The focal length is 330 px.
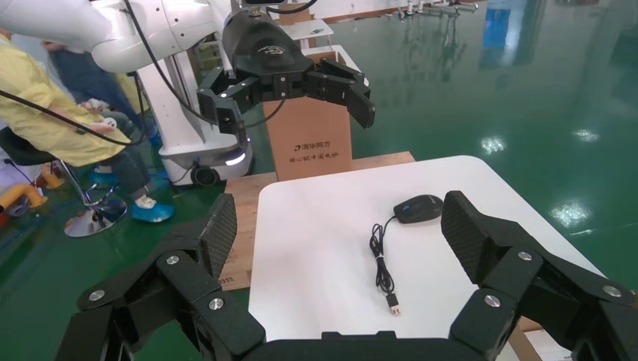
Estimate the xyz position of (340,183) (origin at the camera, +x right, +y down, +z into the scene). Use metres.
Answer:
(0.049, -0.001, 0.835)

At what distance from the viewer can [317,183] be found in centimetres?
84.1

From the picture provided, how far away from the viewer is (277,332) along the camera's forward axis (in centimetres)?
49.8

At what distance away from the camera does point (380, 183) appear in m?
0.824

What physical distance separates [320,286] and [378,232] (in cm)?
17.4

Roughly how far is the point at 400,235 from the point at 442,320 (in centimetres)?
19.7

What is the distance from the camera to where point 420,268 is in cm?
58.6

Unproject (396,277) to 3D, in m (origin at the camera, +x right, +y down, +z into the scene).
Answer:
(0.132, 0.162, 0.572)

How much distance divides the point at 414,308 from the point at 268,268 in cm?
26.8

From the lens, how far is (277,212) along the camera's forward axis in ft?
2.468

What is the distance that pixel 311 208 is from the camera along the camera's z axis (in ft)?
2.477

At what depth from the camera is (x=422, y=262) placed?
59.7 cm

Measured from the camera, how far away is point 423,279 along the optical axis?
0.563 m

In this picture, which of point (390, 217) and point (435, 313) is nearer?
point (435, 313)

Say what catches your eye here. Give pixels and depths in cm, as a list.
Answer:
- mouse (418, 208): 68.3 cm

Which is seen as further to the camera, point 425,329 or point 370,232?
point 370,232

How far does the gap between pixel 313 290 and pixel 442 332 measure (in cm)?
21.0
